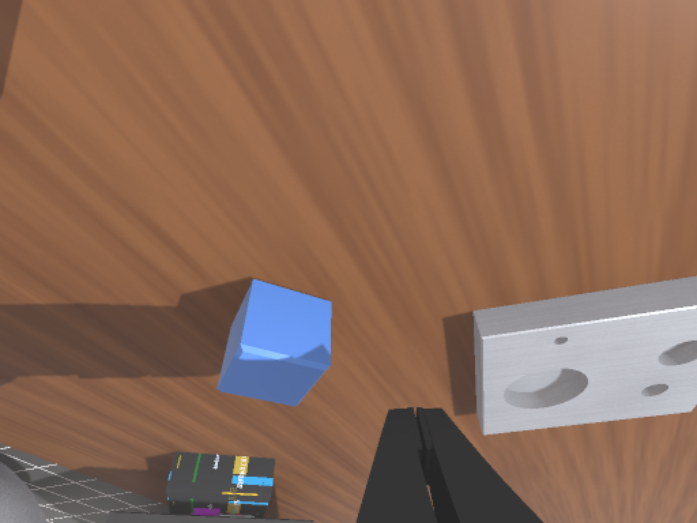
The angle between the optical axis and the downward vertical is 44 degrees.
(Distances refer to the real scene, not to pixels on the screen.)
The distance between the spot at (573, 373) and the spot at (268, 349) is 11.8 cm.
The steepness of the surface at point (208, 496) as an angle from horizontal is 2 degrees.
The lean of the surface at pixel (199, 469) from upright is 0 degrees.
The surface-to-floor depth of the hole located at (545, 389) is 0.7 cm.
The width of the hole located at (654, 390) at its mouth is 0.9 cm.
